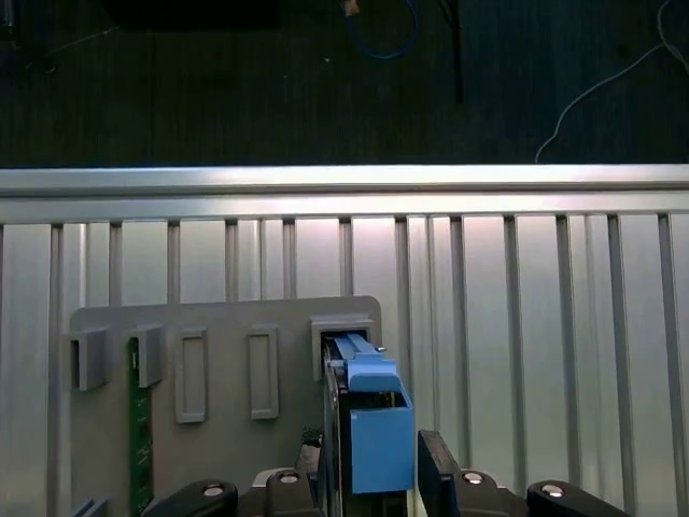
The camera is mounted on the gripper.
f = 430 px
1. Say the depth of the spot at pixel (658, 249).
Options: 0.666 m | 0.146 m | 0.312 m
0.312 m
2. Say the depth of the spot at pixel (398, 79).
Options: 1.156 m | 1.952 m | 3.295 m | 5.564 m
1.156 m
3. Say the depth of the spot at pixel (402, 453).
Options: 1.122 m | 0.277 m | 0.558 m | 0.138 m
0.138 m
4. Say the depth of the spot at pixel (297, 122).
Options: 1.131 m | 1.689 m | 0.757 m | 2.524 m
1.131 m
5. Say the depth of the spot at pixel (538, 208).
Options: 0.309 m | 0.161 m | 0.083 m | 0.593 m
0.309 m
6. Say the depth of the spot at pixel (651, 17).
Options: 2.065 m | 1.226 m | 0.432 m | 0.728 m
1.226 m
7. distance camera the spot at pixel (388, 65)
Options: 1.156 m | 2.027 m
1.156 m
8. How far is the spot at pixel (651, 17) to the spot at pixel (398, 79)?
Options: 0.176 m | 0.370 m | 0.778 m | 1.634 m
0.778 m
